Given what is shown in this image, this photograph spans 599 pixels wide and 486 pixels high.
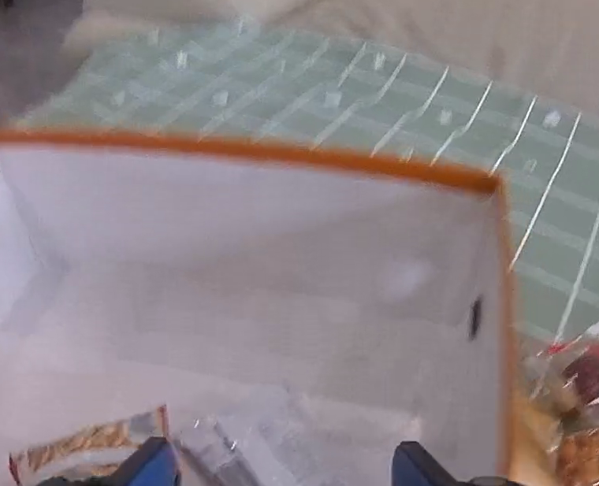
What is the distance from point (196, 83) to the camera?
1.926 feet

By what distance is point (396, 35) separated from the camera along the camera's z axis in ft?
2.124

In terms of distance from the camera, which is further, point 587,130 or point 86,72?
point 86,72

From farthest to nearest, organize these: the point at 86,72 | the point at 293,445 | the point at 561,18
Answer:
the point at 561,18 → the point at 86,72 → the point at 293,445

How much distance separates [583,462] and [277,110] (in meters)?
0.398

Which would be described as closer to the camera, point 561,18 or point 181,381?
point 181,381

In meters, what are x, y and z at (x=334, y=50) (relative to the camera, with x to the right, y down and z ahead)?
(0.039, -0.215, 0.637)

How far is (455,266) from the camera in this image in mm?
312

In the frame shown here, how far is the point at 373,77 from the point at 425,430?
1.298 feet

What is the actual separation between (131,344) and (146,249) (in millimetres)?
61

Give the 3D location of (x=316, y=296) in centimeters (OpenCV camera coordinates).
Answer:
(1.0, 3.2, 35.5)

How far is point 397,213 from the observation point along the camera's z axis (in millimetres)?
300

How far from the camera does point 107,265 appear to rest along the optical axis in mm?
381

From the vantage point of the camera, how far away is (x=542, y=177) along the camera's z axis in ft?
1.524

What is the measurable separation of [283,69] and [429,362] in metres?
0.386

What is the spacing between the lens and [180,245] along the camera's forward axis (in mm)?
353

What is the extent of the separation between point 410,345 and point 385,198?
91 millimetres

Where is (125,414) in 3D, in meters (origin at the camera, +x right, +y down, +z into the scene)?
(-0.096, 0.094, 0.308)

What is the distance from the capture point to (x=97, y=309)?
0.361 metres

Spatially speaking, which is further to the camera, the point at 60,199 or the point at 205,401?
the point at 60,199

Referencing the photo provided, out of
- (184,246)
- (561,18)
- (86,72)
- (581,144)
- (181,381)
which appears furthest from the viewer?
(561,18)

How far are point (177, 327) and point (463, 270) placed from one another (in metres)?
0.169

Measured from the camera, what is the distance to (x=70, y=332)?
0.348 m
